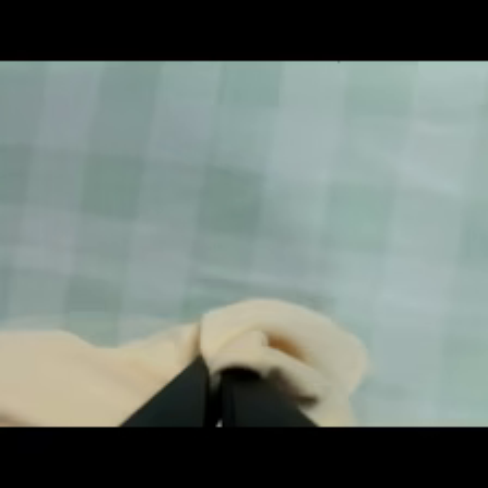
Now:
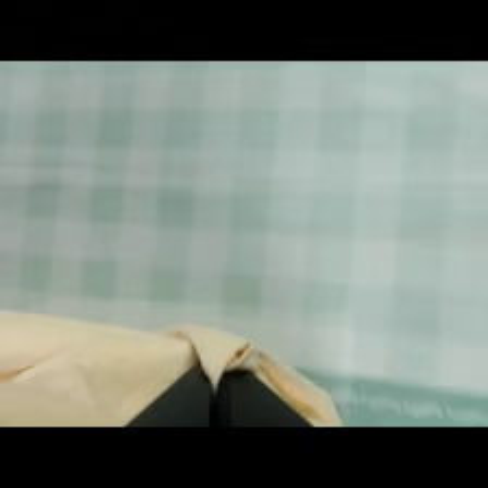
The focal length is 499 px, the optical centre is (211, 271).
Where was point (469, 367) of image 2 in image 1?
out of view
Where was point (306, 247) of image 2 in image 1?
hidden
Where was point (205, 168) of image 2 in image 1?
[118, 252]
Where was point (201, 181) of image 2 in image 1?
[110, 272]
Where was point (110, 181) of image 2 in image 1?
out of view
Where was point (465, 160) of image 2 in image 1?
out of view
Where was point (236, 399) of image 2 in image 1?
on the gripper
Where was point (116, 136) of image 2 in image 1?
out of view
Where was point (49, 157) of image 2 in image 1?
out of view
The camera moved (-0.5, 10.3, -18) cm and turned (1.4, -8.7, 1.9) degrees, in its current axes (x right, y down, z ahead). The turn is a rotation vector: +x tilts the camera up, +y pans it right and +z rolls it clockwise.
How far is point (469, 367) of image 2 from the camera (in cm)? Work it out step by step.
Match in image 1: out of view, so can't triangulate
Estimated depth ≈ 43.2 cm
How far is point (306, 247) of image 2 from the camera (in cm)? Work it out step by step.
Match in image 1: hidden, so can't triangulate
Estimated depth ≈ 48.1 cm
